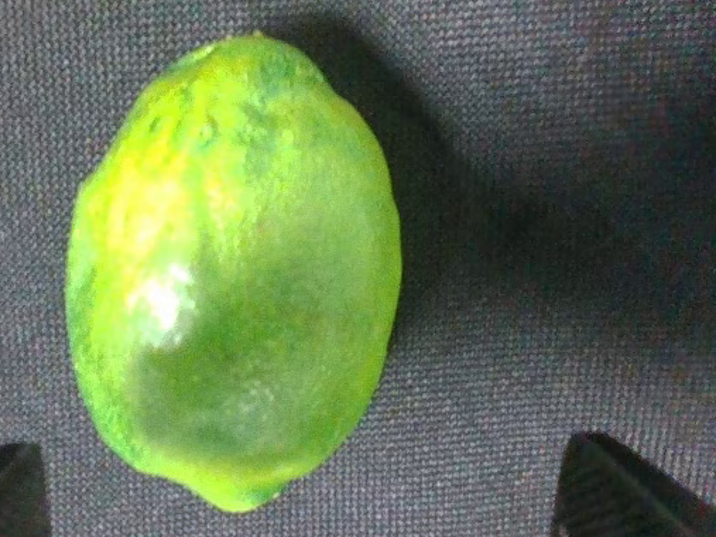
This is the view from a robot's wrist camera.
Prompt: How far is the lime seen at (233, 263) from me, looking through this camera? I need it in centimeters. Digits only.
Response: 14

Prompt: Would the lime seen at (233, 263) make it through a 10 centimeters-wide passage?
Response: Yes

